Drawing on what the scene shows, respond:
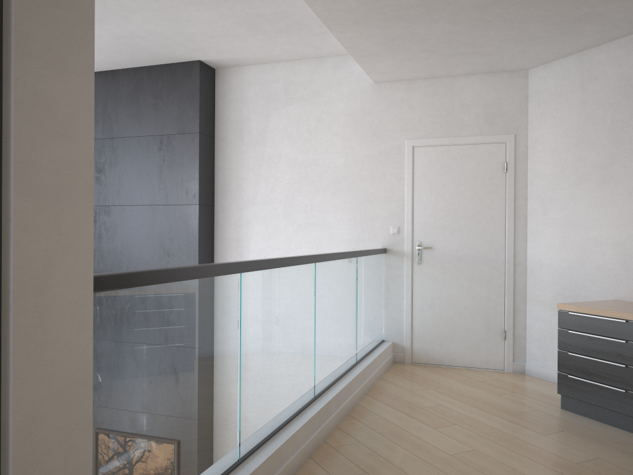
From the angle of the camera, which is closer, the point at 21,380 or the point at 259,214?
the point at 21,380

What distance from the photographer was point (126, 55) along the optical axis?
5.48 m

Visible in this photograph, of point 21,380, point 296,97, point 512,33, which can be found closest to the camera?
point 21,380

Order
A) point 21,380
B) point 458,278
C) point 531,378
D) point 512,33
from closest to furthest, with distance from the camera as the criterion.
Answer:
point 21,380, point 512,33, point 531,378, point 458,278

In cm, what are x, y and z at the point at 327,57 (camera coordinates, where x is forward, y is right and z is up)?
(548, 11, 180)

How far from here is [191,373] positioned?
6.76 ft

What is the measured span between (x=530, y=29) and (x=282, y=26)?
6.55 feet

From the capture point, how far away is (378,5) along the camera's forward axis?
3.53 meters

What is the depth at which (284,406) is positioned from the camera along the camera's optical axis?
9.63 feet

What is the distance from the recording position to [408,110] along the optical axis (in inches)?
205

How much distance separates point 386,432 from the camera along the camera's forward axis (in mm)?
3402

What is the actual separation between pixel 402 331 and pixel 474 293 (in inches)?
30.0

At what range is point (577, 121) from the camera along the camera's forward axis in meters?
4.42

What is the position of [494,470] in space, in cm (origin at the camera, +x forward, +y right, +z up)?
(285, 93, -121)

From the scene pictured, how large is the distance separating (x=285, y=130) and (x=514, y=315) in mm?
2857

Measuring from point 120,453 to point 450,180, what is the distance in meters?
4.05

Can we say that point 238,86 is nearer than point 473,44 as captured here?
No

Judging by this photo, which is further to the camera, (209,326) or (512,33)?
(512,33)

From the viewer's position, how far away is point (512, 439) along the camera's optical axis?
3290 millimetres

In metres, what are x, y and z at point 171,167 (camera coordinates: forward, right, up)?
(5.70, -1.51, 0.73)

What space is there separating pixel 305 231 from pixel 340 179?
2.08 ft

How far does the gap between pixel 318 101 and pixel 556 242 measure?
2.61m

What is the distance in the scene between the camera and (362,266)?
450 centimetres
